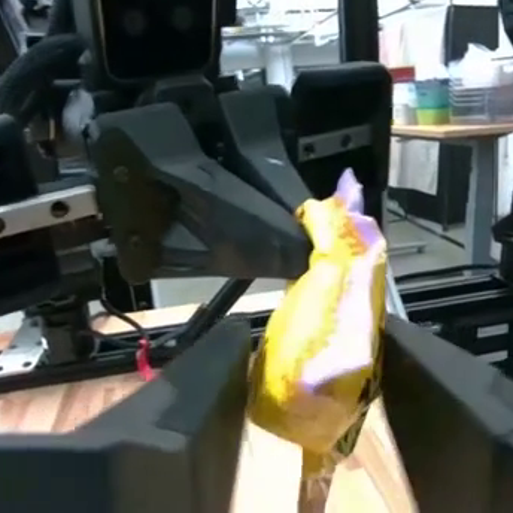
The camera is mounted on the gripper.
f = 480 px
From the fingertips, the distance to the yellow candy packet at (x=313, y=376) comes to 1.9 cm.
